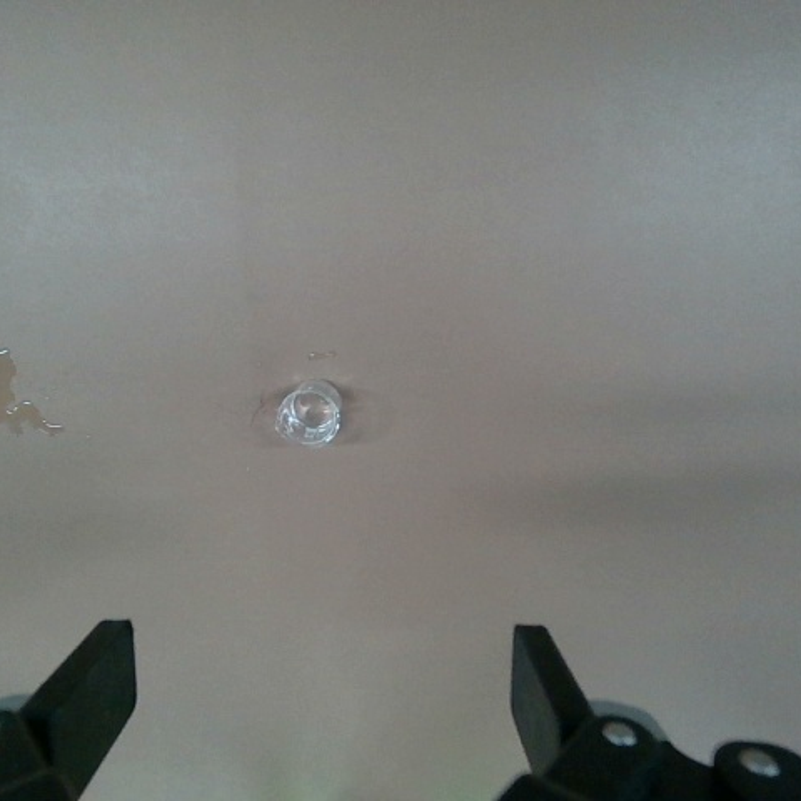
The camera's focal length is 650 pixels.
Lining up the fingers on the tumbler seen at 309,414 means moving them 4.0 centimetres to the left and 0.3 centimetres up.
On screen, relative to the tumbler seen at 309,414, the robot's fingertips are lower.
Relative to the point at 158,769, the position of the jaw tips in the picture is higher.
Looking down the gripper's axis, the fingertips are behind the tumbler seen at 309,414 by 40.7 centimetres.
